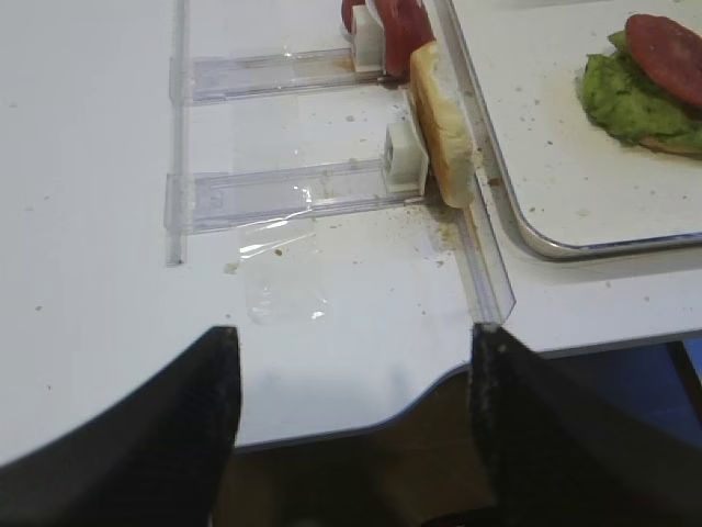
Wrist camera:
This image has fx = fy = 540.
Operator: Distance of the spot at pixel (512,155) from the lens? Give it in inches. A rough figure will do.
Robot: 14 in from the camera.
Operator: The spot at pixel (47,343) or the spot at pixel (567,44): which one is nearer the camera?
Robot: Closer: the spot at pixel (47,343)
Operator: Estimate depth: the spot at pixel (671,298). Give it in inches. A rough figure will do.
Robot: The camera is 12 in from the spot at pixel (671,298).
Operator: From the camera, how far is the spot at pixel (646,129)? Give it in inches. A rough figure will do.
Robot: Approximately 13 in.
